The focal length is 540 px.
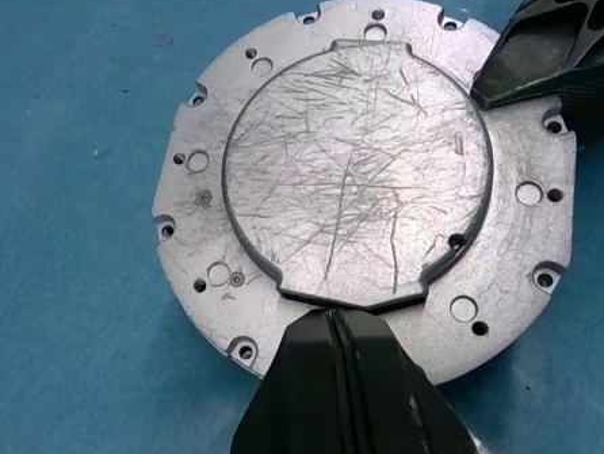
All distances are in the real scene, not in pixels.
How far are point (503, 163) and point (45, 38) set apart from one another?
0.19 metres

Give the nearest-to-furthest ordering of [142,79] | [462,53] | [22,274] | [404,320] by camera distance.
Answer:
[404,320] → [462,53] → [22,274] → [142,79]

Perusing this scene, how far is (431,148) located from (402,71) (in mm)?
22

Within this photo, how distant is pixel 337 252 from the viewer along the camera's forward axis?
4.12 inches

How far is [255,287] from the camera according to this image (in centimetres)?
10.8

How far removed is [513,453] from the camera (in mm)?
124

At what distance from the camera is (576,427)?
5.01 inches

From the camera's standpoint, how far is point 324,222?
10.8 cm

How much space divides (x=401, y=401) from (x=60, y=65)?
7.73 inches

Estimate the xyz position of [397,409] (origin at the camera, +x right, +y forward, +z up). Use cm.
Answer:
(1.2, 6.6, -2.3)

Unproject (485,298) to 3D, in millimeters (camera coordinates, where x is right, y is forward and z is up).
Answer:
(35, 103, -14)

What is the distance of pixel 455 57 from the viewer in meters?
0.13

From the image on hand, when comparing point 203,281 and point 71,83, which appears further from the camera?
point 71,83

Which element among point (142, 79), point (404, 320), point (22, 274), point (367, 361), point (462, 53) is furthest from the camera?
point (142, 79)

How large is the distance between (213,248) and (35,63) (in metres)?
0.15

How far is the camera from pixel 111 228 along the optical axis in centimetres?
16.7

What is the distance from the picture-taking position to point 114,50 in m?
0.21

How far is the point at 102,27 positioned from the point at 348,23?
5.17 inches

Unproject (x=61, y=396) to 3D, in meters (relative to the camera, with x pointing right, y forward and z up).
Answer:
(-0.065, 0.140, -0.046)

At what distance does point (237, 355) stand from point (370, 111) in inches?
2.34

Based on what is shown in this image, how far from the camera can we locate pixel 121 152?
0.18 metres

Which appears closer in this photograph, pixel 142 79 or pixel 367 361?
pixel 367 361

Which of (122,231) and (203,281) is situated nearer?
(203,281)
